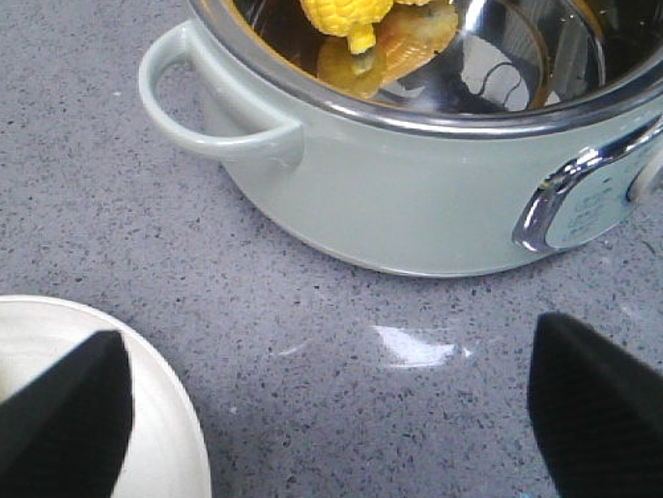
1. closest to cam between point (355, 227) and point (240, 241)?
Should be point (355, 227).
2. Do you think point (565, 184) or point (511, 278) is closer to the camera?
That's point (565, 184).
3. Tell me the distance between the camera and point (602, 462).
0.099 meters, roughly.
4. quick q: point (401, 110) under 0.5 meters from the cam? (yes/no)
yes
5. From where this photo was taken, how far away is point (52, 182)?
Looks like 0.371 meters.
6. Give an estimate of the distance between point (511, 278) and point (240, 241).
Around 0.144 meters.
7. Report the point-to-point distance between point (52, 182) and point (565, 184).
Roughly 0.276 meters.
